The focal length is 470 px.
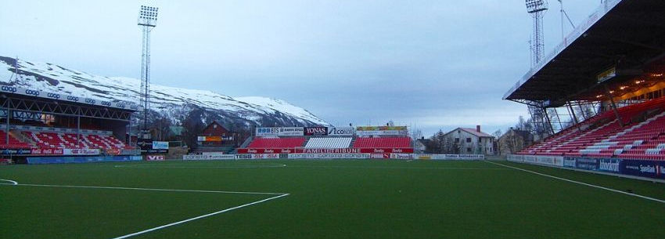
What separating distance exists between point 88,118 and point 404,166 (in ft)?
162

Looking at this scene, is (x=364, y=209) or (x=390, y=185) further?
(x=390, y=185)

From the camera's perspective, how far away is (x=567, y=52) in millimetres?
29812

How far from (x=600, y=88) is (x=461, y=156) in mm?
27929

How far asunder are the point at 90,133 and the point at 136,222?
63722 millimetres

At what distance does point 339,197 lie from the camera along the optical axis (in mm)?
14938

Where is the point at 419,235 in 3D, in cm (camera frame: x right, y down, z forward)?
(150, 200, 813)

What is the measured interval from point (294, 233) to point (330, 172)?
21.8 m

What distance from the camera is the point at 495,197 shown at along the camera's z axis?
48.4 feet

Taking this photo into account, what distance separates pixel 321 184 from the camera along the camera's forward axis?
20328mm

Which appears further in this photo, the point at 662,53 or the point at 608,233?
the point at 662,53

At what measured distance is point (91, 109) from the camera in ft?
208

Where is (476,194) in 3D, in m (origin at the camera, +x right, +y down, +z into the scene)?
(4.77, 2.48, 15.59)

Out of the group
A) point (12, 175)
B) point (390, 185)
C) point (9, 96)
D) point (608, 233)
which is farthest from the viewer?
point (9, 96)

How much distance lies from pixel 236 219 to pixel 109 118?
61016 millimetres

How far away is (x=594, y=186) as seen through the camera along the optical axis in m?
19.0

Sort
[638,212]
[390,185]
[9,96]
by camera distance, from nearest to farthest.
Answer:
[638,212], [390,185], [9,96]

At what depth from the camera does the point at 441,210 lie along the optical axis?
37.9ft

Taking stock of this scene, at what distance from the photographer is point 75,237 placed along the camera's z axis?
315 inches

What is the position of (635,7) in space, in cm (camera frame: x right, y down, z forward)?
(1301, -480, 2023)

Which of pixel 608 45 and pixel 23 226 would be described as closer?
pixel 23 226

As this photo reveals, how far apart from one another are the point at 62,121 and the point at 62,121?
215 mm

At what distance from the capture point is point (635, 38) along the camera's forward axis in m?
26.5
